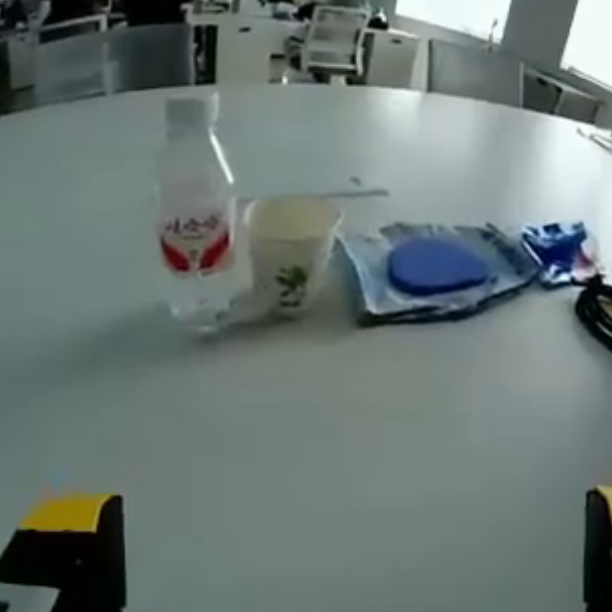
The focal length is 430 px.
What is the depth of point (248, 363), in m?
0.298
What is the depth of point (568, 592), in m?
0.195
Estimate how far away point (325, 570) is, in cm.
19.8
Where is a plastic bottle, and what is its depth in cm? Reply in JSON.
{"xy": [196, 184], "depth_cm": 23.0}
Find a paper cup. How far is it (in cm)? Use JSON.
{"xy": [294, 260], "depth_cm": 29.6}
